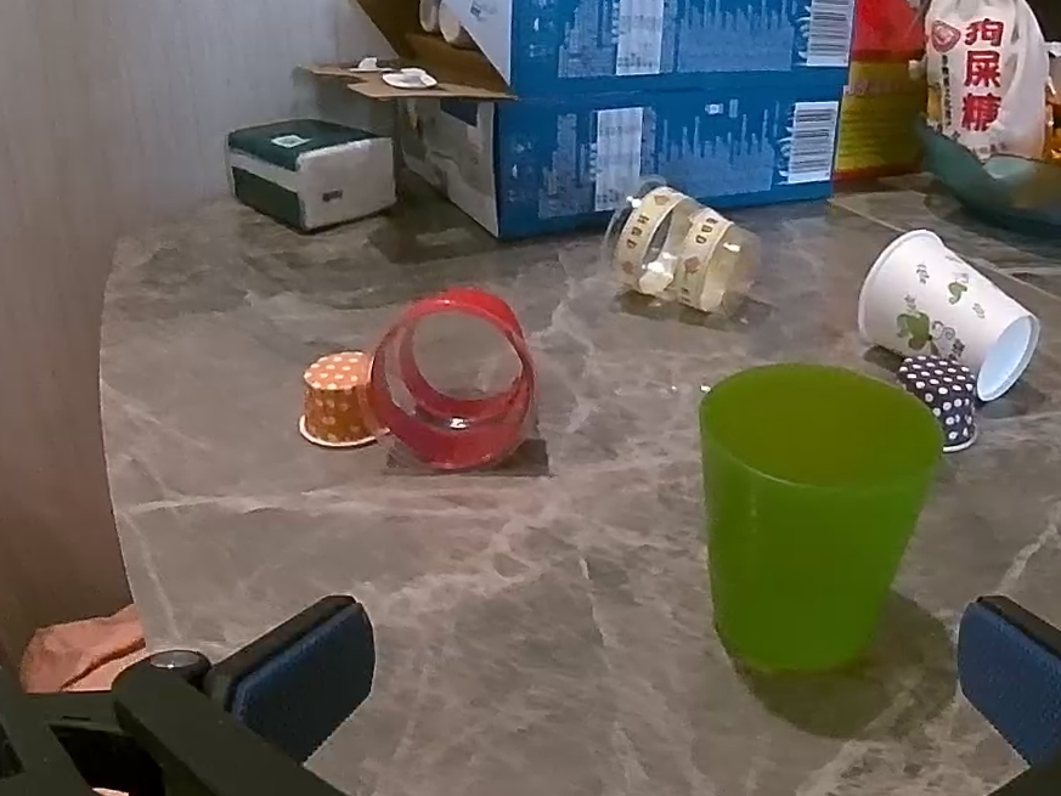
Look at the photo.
Bucketing x into two bins where bin 0 is the right half, which does the tissue box @ <309, 173> fall in, column 1 or column 0?
column 1
Supposing the image were spun a quarter turn twice, would the orange dotted cup @ <336, 415> lie to the left or right of the green plastic cup @ <822, 458>?
right
